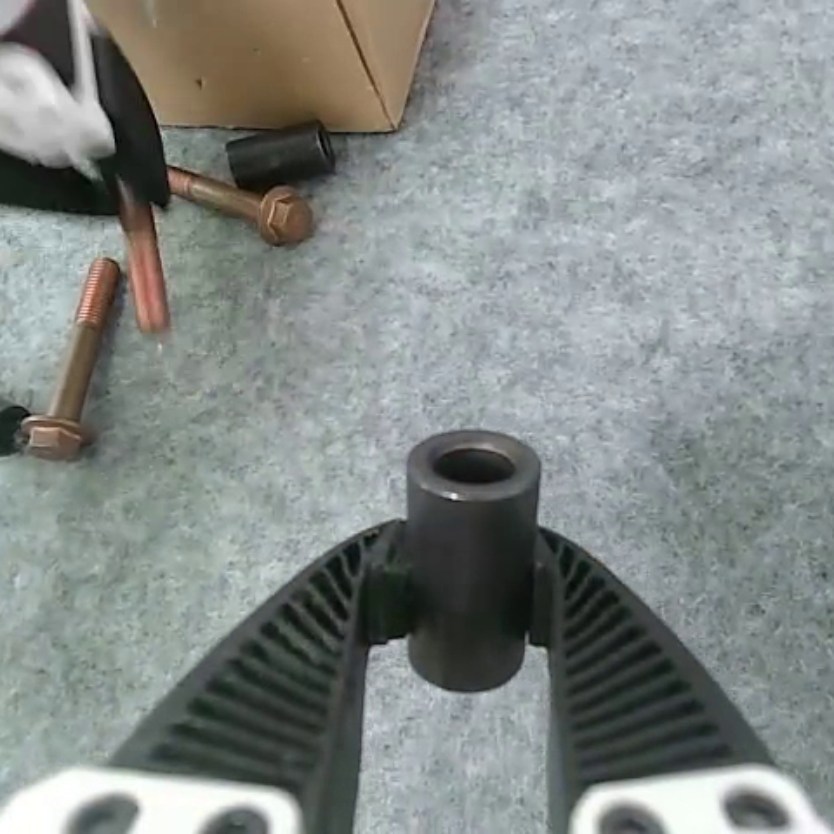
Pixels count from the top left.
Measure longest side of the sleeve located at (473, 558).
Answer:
Best guess, 41 mm.
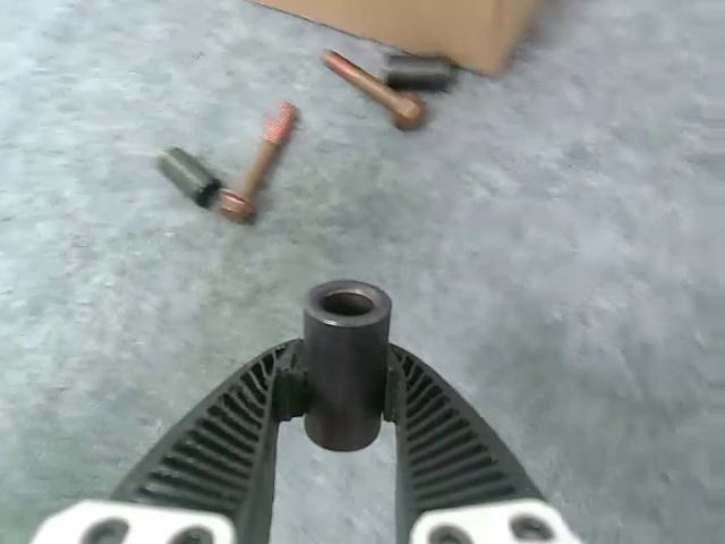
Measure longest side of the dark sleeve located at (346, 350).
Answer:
Best guess, 41 mm.
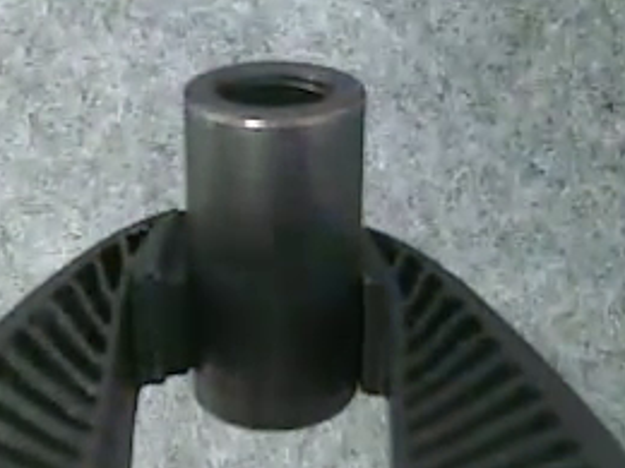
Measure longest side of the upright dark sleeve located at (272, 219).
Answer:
Best guess, 43 mm.
